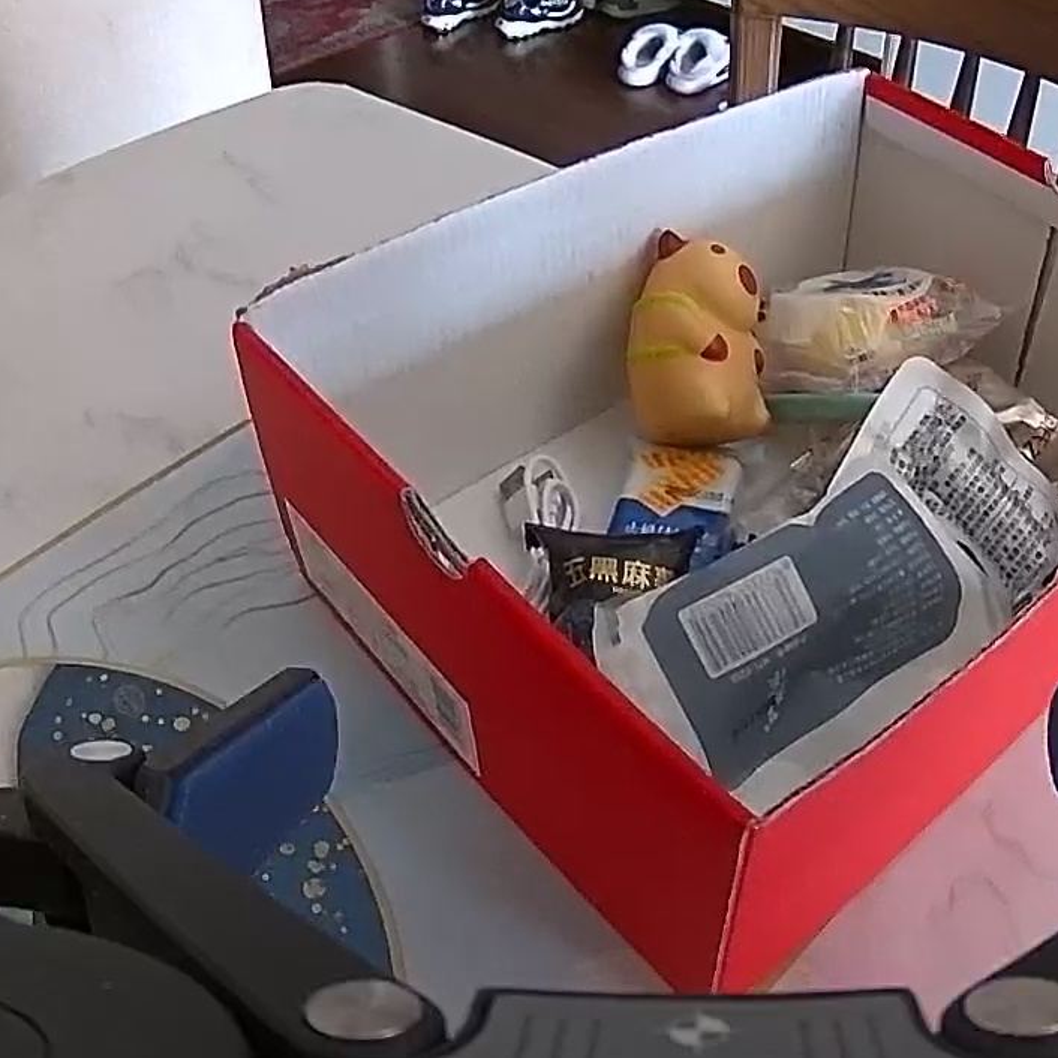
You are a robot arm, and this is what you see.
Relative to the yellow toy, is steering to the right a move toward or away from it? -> toward
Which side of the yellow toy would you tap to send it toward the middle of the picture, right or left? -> right
